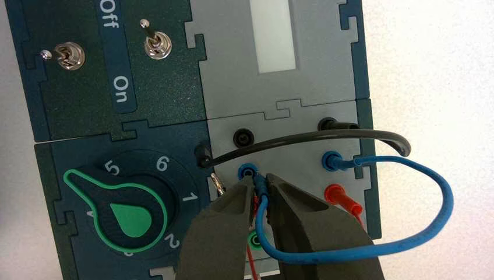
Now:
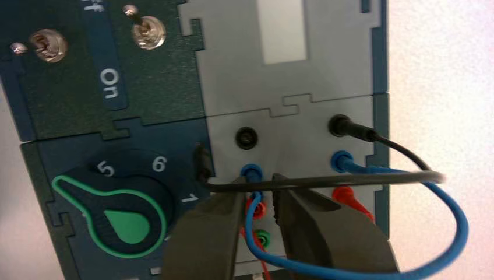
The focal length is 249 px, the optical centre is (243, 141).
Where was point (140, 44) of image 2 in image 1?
[150, 55]
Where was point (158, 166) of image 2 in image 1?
[162, 165]
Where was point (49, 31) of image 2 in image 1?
[72, 44]
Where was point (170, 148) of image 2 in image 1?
[173, 148]
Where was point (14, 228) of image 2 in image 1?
[10, 241]
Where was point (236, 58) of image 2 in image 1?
[234, 68]
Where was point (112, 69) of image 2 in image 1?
[124, 76]
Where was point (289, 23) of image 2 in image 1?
[280, 38]
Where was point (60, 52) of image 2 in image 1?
[79, 62]
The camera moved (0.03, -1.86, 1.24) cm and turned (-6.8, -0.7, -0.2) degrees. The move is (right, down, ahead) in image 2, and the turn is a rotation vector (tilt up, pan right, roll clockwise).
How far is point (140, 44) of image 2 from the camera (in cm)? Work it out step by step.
In image 1: (150, 55)
Lens distortion: small
Corrected for the turn = (150, 55) rotated by (6.8, 0.7, 0.2) degrees = (149, 20)
Disparity in y = 20 − 44 = -24 px
Pixels from centre = 20 − 141 = -121 px
Depth = (focal length × move down − pixels from centre × move ahead) ÷ disparity = (249 × (-1.86) − (-121) × 1.24) ÷ (-24) = (-463.14 − (-150.04)) ÷ (-24) = -313.1 ÷ (-24) = 13.0 cm
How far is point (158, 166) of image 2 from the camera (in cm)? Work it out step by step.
In image 1: (162, 165)
Lens distortion: small
Corrected for the turn = (162, 165) rotated by (6.8, 0.7, 0.2) degrees = (166, 135)
Disparity in y = 135 − 166 = -31 px
Pixels from centre = 135 − 141 = -6 px
Depth = (focal length × move down − pixels from centre × move ahead) ÷ disparity = (249 × (-1.86) − (-6) × 1.24) ÷ (-31) = (-463.14 − (-7.44)) ÷ (-31) = -455.7 ÷ (-31) = 14.7 cm
